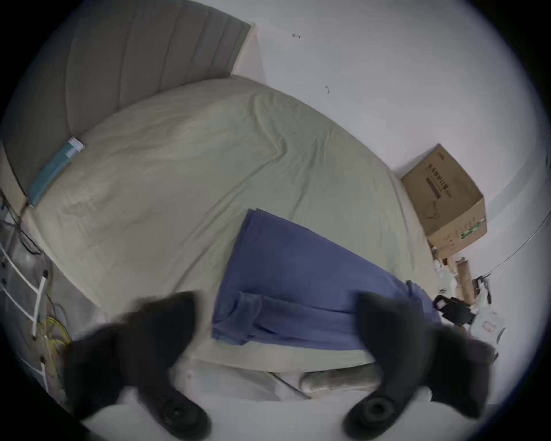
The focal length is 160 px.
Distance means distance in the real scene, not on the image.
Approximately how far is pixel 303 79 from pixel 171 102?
0.82 metres

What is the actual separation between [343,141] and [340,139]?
19 millimetres

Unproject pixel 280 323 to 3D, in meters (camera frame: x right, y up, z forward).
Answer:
(0.006, -0.123, 0.172)

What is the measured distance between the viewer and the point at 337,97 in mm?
780

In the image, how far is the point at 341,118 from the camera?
88.5 centimetres

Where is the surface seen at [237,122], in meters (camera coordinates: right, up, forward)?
(-0.099, 0.255, 0.364)

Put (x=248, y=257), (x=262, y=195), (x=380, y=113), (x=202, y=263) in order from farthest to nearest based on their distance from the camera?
1. (x=380, y=113)
2. (x=262, y=195)
3. (x=248, y=257)
4. (x=202, y=263)

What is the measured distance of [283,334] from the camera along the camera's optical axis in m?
0.17

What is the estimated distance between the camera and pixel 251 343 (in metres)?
0.15

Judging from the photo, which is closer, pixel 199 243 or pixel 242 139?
pixel 199 243

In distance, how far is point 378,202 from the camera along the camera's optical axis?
1.640 ft

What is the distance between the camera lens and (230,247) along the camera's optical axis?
198mm

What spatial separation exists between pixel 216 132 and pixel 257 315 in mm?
349

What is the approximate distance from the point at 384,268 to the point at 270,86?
1110 mm

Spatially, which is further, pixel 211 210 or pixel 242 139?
pixel 242 139

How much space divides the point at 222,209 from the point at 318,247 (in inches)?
6.28

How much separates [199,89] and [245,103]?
182 millimetres

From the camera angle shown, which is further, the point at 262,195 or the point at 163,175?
the point at 262,195

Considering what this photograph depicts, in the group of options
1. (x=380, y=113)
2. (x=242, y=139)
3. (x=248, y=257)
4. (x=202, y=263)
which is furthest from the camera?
(x=380, y=113)

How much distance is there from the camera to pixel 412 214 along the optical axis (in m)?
0.75

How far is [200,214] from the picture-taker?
202 millimetres

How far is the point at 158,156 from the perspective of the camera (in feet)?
0.70

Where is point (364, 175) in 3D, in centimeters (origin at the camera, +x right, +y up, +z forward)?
(34.7, 18.1, 56.8)
